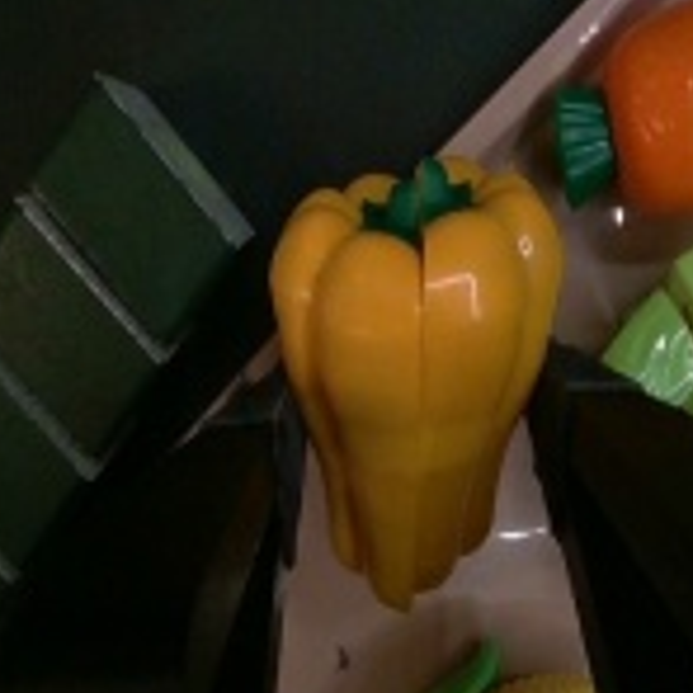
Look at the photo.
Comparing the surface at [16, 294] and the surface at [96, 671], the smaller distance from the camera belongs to the surface at [96, 671].
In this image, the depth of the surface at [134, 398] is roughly 14 cm.
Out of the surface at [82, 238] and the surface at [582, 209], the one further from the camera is the surface at [582, 209].
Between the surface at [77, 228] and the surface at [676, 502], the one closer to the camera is the surface at [676, 502].
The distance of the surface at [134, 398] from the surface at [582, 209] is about 10 cm.
